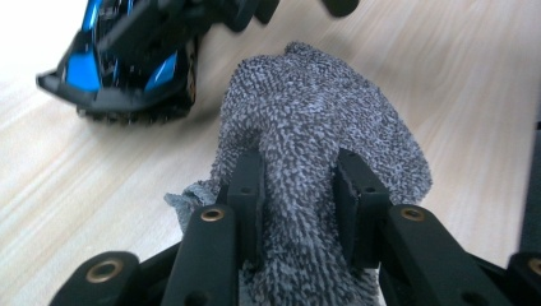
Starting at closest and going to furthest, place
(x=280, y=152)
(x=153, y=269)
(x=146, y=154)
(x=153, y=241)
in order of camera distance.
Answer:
(x=153, y=269) < (x=280, y=152) < (x=153, y=241) < (x=146, y=154)

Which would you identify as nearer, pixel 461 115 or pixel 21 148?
pixel 21 148

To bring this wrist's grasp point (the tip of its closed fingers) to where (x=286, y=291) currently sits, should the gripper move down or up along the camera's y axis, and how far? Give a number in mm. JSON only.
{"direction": "down", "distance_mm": 26}

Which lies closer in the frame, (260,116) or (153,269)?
(153,269)

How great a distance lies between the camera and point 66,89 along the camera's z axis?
0.418 ft

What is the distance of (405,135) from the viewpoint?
96 millimetres

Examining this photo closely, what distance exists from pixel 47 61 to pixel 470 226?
0.893 feet

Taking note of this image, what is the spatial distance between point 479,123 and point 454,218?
0.250 ft

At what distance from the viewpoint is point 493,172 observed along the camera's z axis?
0.553 ft

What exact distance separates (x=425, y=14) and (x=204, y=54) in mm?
190

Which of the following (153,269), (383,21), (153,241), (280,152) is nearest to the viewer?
(153,269)

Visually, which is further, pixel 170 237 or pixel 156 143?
pixel 156 143

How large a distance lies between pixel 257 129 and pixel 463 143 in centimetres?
15.3

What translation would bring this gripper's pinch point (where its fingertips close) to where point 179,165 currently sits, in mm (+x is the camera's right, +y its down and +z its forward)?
(-60, -1, 38)

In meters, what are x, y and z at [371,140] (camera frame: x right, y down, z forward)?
(0.034, -0.004, 0.092)

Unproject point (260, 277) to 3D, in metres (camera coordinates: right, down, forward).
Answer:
(-0.003, 0.032, 0.071)

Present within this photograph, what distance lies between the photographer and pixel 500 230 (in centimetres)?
15.2

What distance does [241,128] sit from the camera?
9.8cm

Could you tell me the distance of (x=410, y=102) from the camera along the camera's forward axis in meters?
0.188

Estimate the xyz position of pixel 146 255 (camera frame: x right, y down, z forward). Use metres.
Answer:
(-0.058, 0.048, 0.129)

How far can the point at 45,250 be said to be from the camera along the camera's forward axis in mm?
126

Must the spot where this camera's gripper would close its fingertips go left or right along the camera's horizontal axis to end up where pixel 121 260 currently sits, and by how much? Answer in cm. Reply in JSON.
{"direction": "left", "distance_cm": 4.0}

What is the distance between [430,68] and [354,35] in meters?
0.062

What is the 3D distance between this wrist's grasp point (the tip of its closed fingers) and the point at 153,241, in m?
0.077

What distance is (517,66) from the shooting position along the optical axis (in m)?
0.214

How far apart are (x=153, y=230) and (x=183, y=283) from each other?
0.317ft

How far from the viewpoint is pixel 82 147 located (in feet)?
0.495
